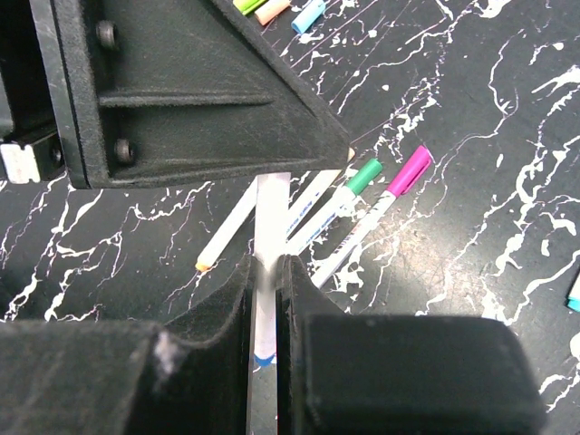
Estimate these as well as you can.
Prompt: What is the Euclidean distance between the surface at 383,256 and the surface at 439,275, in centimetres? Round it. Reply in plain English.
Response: The segment joining the surface at 383,256 and the surface at 439,275 has a length of 4 centimeters.

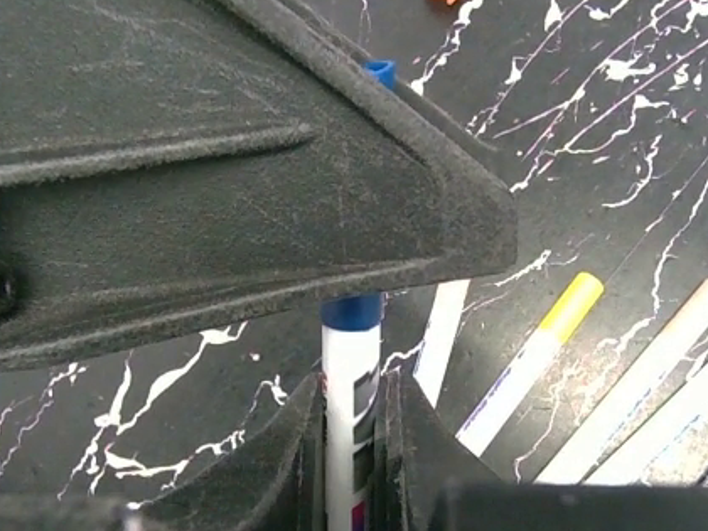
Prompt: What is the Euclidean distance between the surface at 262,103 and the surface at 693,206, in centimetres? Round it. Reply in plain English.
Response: The segment joining the surface at 262,103 and the surface at 693,206 has a length of 24 centimeters.

